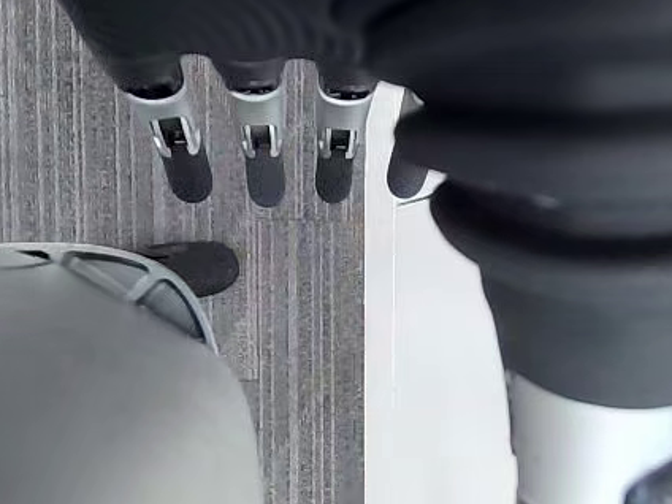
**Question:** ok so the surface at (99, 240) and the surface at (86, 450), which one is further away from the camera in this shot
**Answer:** the surface at (99, 240)

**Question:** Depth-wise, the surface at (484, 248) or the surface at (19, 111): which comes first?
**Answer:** the surface at (484, 248)

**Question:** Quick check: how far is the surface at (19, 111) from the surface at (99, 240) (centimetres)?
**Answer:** 15.0 cm

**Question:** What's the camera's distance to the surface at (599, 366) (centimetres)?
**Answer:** 7.1 cm

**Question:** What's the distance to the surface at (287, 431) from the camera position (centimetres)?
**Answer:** 61.4 cm

